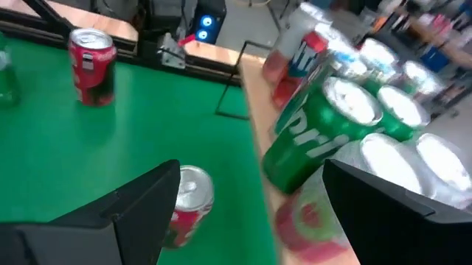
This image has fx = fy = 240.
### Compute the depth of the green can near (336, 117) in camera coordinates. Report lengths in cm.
18.9 centimetres.

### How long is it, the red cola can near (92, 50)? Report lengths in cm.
12.5 centimetres.

